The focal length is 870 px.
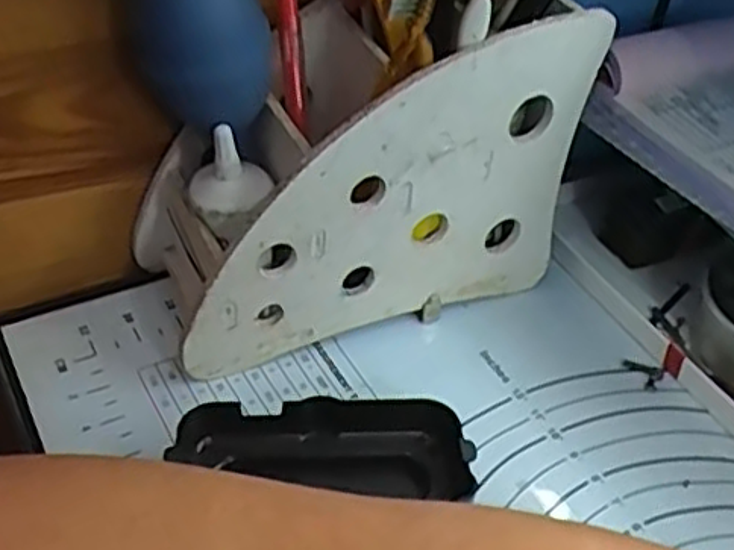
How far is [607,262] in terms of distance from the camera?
45.3cm

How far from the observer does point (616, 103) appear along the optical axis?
0.381m

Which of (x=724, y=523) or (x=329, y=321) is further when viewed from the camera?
(x=329, y=321)

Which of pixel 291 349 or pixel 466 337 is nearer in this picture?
pixel 291 349

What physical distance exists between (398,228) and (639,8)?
0.645 ft

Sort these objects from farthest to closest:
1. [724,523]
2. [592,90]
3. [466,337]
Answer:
1. [466,337]
2. [592,90]
3. [724,523]

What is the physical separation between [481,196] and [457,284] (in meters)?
0.050

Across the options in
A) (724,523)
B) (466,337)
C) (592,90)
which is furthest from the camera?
(466,337)

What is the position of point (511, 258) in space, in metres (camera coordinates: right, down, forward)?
(0.069, -0.008, 0.413)

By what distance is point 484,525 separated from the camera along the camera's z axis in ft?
0.764

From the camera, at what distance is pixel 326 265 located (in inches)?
14.21

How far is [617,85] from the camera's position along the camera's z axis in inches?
14.87

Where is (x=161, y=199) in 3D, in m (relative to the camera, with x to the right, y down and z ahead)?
(-0.091, -0.034, 0.388)

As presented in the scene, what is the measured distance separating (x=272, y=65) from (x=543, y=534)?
0.720 ft

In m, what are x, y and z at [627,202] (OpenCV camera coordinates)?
(0.133, -0.037, 0.439)

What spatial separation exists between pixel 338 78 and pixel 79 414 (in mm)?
183

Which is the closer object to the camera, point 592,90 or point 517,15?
point 517,15

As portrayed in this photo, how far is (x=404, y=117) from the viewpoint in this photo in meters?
0.326

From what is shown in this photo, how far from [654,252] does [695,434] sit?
11.1 centimetres

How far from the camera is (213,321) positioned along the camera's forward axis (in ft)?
1.158

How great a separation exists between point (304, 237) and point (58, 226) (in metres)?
0.118

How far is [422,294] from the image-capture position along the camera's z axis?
1.311 feet

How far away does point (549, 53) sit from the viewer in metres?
0.341
